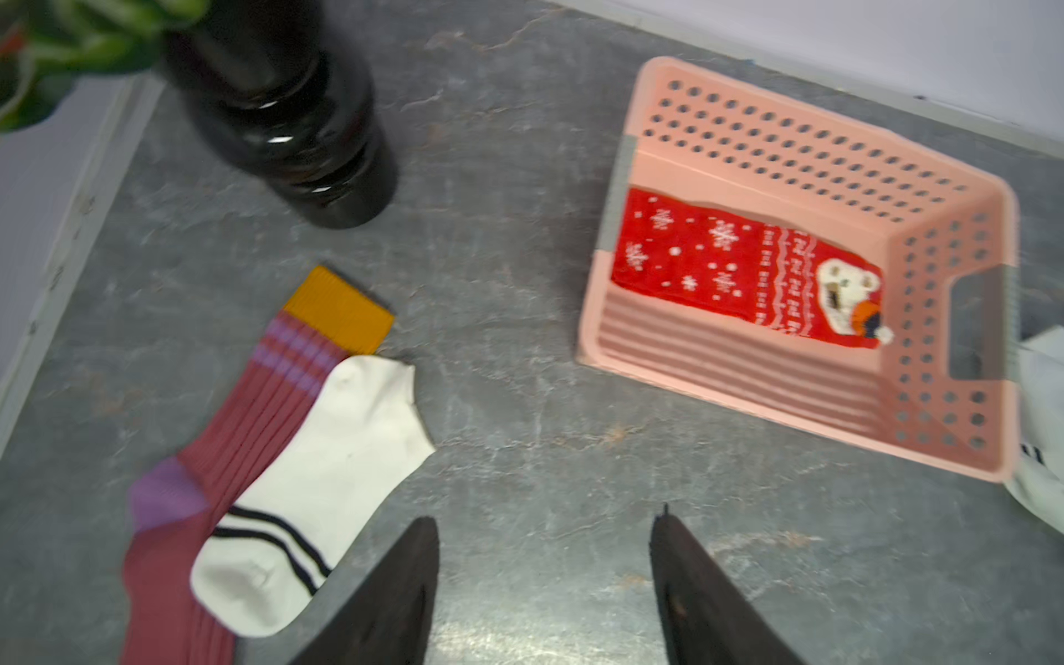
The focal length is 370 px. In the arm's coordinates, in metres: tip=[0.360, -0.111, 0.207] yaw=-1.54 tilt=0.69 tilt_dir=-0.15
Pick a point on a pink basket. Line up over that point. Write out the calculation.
Pink basket: at (803, 336)
Spot straight below the gripper: (499, 453)
Offset right in the picture ≈ 0.245 m
Offset up in the picture ≈ 0.084 m
Picture right, in the arm's axes = (cos(yaw), sin(yaw)) = (cos(-1.54), sin(-1.54)) = (0.031, -1.000)
Picture up, in the arm's axes = (-sin(yaw), cos(yaw)) = (1.000, 0.031)
Move = offset right * picture right + offset up * picture up = 0.245 * (0.031, -1.000) + 0.084 * (1.000, 0.031) = (0.092, -0.242) m
New position = tip + move = (0.360, -0.111) + (0.092, -0.242) = (0.452, -0.353) m
Distance to move = sqrt(0.092^2 + (-0.242)^2) = 0.259 m
Lined up to begin with (within 0.02 m)? 0.259 >= 0.02, so no
